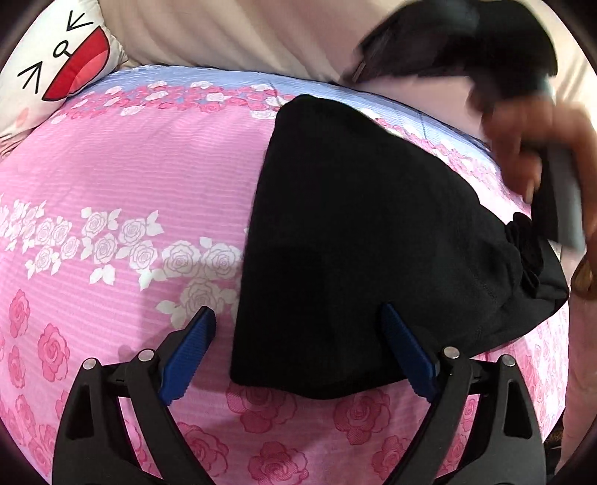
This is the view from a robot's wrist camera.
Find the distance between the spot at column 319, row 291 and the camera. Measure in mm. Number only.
122

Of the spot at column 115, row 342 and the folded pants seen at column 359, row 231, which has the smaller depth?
spot at column 115, row 342

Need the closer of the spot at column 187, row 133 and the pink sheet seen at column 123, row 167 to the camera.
pink sheet seen at column 123, row 167

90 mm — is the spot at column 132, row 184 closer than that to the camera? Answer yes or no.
No

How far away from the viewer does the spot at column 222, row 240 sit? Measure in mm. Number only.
145

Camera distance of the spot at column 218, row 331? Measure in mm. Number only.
113

